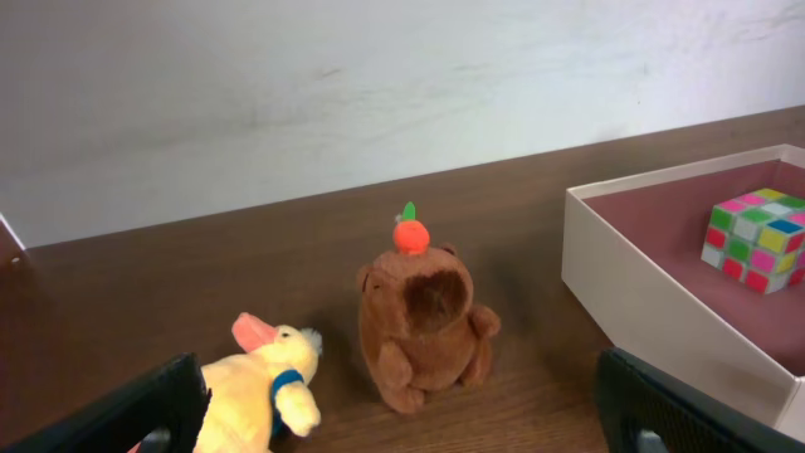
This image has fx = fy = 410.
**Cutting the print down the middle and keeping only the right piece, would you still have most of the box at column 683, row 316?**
yes

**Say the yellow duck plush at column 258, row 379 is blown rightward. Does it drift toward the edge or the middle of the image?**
the middle

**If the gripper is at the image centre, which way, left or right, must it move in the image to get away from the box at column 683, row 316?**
left

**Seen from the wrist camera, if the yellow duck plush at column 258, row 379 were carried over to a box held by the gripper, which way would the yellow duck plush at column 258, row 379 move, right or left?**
right

